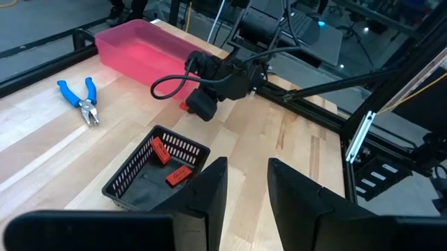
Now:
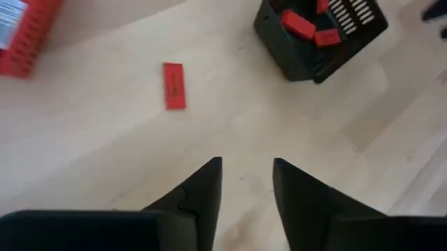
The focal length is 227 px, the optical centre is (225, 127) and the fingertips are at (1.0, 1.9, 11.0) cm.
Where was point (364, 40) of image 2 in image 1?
[203, 160]
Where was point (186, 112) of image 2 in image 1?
out of view
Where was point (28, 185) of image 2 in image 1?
out of view
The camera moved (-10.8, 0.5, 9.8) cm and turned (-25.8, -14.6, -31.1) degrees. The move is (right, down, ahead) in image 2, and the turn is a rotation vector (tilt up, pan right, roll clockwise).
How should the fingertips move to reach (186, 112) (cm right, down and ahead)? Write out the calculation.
Match in image 1: out of view, so can't triangulate
Estimated depth ≈ 24.3 cm
Right of the camera = (x - centre x) × depth / focal length = (186 - 225) × 24.3 / 227 = -4.2 cm
Down from the camera = (y - centre y) × depth / focal length = (112 - 127) × 24.3 / 227 = -1.6 cm
From the fingertips = (right, down, depth) - fingertips = (-4.2, -1.6, 24.3) - (1.0, 1.9, 11.0) = (-5.2, -3.5, 13.3) cm
If I closed now, would that point be between the fingertips? no
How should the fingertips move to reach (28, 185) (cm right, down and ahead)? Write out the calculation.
Match in image 1: out of view, so can't triangulate
Estimated depth ≈ 18.9 cm
Right of the camera ≈ -16.7 cm
Down from the camera ≈ 4.9 cm
From the fingertips = (right, down, depth) - fingertips = (-16.7, 4.9, 18.9) - (1.0, 1.9, 11.0) = (-17.7, 3.0, 7.9) cm
If I closed now, would that point be between the fingertips? no
